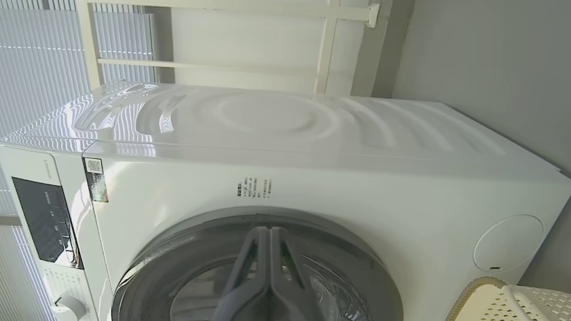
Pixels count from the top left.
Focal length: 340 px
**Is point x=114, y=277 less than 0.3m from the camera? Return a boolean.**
false

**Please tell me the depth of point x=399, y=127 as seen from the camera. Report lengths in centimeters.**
58.4

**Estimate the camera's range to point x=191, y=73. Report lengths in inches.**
46.5

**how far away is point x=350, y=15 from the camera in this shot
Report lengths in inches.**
43.3

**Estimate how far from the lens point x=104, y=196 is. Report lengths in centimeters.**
41.4

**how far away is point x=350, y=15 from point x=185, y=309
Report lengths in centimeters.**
98.2

